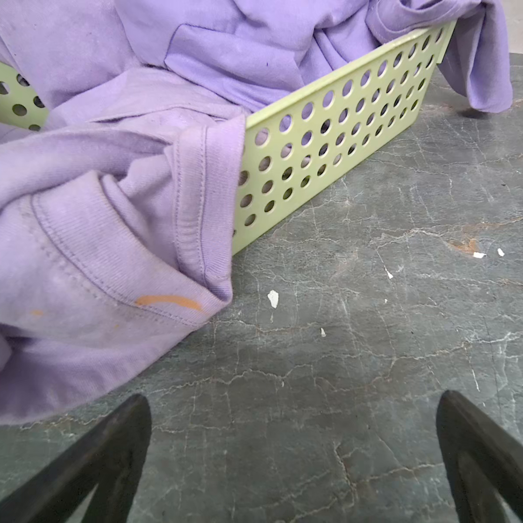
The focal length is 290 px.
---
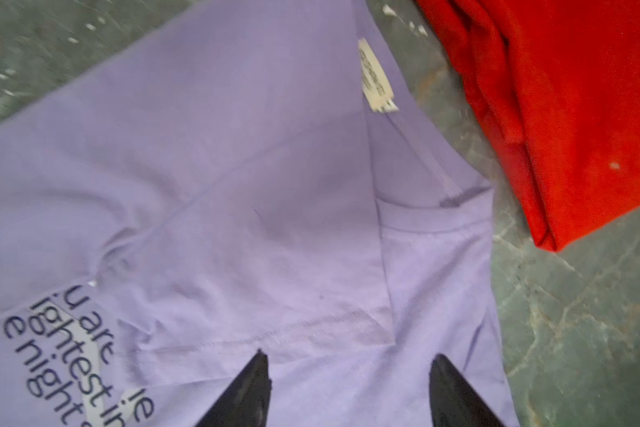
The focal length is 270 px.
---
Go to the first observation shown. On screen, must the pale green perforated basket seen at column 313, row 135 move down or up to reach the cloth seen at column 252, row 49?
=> Up
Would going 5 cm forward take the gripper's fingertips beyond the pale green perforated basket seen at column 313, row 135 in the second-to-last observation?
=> No
